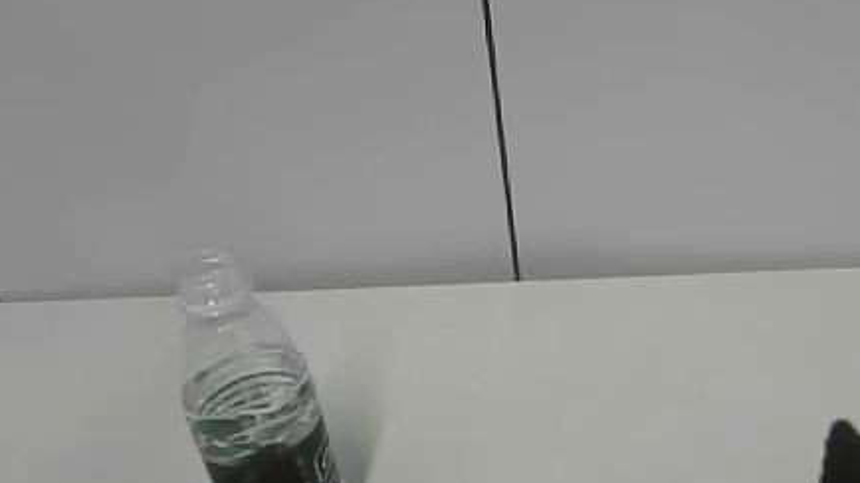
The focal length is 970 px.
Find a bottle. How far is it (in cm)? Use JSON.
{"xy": [250, 408], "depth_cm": 45.6}
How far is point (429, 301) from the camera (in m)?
0.723
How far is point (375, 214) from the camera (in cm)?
73.0
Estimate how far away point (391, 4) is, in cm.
63.9
